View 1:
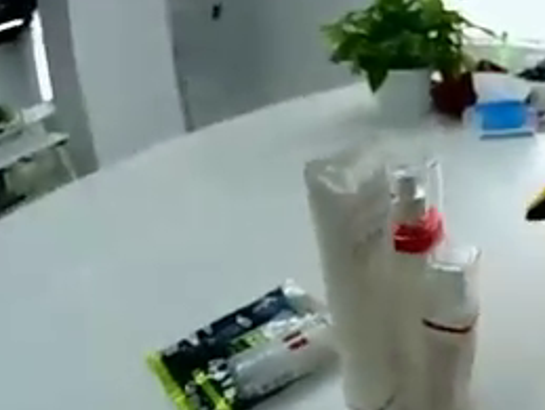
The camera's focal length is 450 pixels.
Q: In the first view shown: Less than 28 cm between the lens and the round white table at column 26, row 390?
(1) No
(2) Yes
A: 1
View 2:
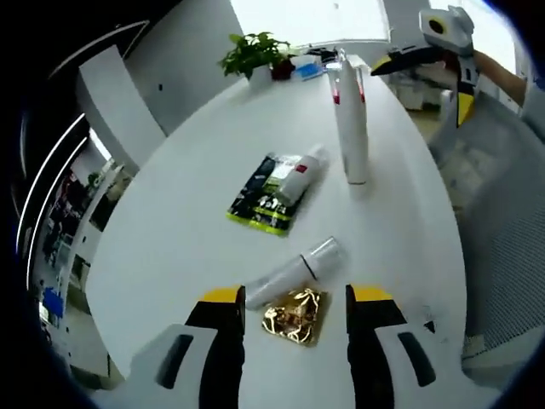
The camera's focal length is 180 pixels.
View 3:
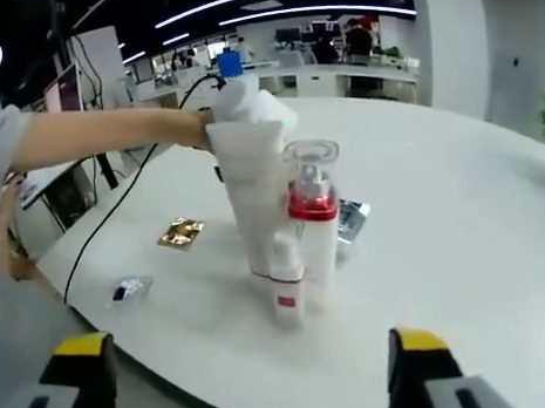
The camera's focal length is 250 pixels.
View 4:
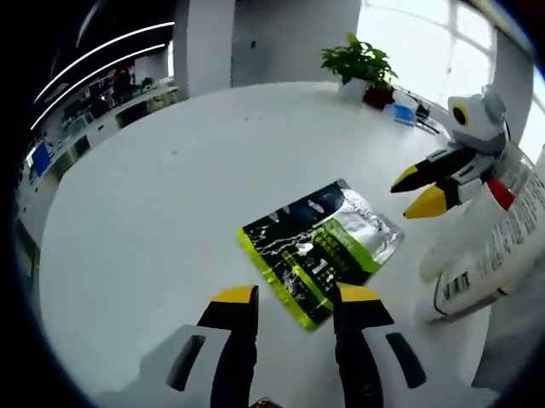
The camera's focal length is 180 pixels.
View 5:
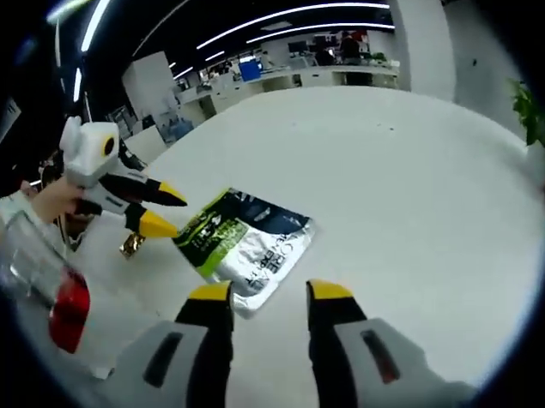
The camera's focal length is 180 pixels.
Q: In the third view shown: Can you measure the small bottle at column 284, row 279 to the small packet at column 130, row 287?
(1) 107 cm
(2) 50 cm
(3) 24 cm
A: 3
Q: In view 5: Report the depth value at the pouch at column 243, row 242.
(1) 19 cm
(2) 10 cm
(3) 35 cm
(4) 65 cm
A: 1
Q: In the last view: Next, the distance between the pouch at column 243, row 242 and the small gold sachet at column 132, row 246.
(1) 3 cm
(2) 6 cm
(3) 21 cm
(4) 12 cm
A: 3
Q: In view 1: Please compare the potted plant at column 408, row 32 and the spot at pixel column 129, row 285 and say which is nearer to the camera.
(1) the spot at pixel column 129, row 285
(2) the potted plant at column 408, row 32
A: 1
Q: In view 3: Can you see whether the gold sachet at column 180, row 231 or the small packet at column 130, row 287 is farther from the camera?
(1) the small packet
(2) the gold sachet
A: 2
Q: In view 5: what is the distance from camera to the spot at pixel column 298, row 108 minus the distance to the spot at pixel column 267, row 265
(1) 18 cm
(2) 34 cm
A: 2
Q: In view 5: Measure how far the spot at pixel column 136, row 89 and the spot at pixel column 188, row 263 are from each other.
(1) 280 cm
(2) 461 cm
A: 2
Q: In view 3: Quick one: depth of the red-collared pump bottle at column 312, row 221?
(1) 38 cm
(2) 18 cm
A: 2
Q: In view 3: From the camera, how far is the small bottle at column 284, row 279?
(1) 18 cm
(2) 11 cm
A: 1
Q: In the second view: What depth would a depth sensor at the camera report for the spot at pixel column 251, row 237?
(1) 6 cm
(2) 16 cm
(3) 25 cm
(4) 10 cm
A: 3
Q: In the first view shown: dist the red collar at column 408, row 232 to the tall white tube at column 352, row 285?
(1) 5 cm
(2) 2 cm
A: 1
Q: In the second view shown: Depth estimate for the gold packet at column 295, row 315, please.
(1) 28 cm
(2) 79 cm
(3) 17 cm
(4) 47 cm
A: 3
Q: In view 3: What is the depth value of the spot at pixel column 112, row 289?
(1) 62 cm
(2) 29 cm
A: 2
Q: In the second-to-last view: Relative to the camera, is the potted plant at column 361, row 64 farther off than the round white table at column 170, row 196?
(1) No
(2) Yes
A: 2
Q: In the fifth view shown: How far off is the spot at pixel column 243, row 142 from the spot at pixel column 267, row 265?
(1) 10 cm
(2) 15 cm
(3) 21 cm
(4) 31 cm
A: 4
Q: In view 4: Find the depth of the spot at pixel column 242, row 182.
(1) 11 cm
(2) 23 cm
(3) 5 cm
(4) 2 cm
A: 2
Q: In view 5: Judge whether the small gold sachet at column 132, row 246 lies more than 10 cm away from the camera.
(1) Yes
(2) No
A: 1
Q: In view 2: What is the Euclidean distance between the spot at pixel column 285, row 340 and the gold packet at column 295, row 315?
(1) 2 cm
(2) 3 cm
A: 2
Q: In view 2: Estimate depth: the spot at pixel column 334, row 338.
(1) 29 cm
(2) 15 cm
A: 2
